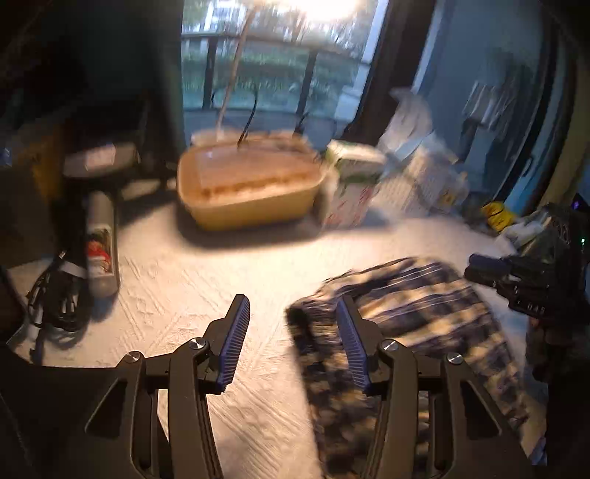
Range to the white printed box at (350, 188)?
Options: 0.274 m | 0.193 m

0.274 m

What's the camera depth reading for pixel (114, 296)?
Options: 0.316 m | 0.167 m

0.167 m

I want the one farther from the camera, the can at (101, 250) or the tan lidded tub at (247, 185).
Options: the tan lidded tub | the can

the tan lidded tub

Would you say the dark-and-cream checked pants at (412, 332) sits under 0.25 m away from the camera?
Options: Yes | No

Yes

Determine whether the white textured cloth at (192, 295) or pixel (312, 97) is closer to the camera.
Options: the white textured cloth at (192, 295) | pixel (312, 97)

the white textured cloth at (192, 295)

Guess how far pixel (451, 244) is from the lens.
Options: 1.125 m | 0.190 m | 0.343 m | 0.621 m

0.343 m

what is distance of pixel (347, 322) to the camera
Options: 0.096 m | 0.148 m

0.096 m

